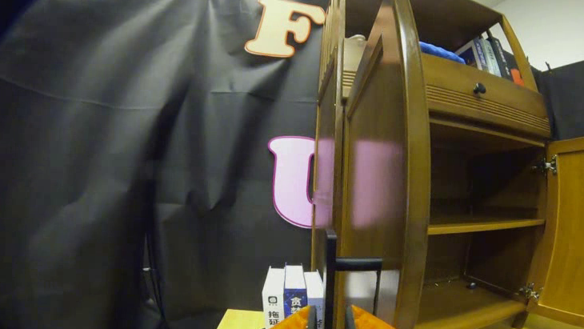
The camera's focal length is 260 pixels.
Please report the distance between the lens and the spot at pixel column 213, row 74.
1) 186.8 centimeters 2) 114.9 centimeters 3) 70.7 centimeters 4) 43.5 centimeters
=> 3)
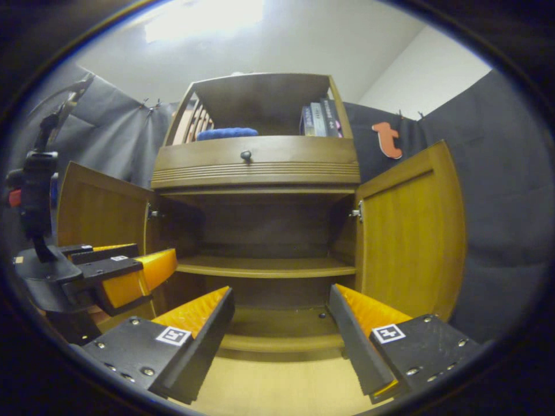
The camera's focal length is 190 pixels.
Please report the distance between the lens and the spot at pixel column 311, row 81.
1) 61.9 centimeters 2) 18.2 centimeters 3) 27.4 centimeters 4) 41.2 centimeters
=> 1)
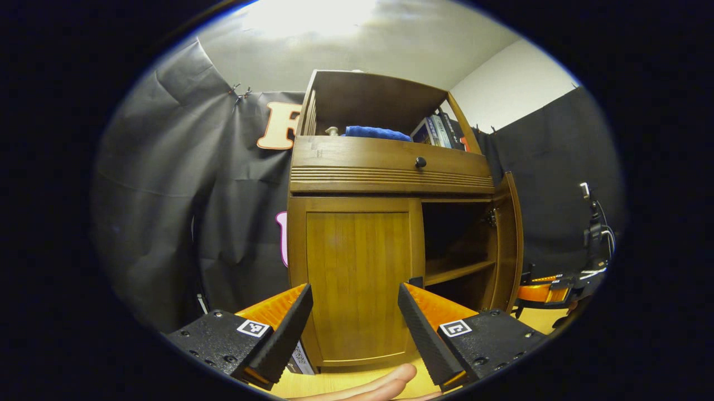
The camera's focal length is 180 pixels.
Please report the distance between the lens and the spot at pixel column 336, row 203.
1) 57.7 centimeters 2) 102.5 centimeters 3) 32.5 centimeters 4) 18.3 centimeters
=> 3)
